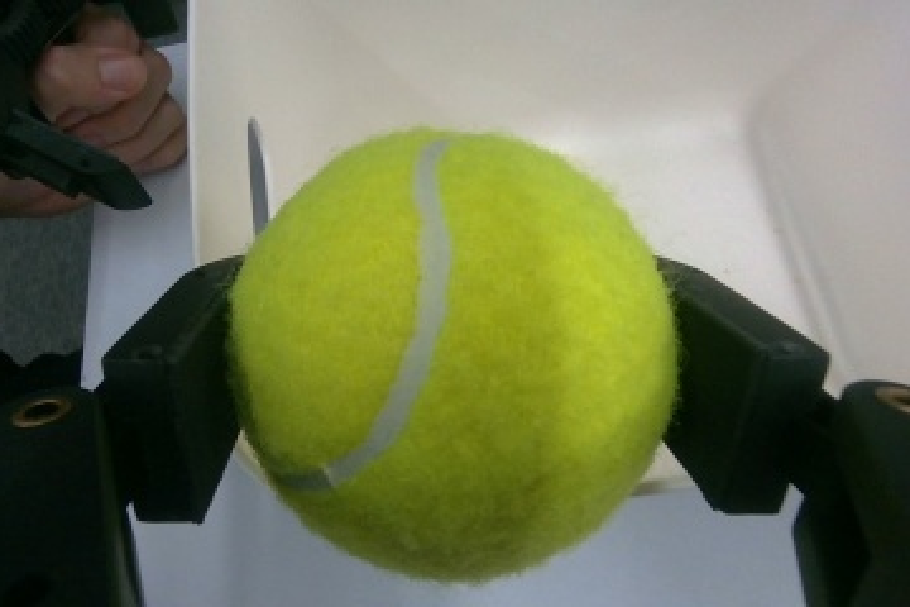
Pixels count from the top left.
> How wide must the gripper open to fit around the yellow-green tennis ball at (453, 330) in centimetres? Leave out the unit.
6.4
> Along the viewing direction, how far away is the yellow-green tennis ball at (453, 330) in centimetres? Leave out the unit.
6.7
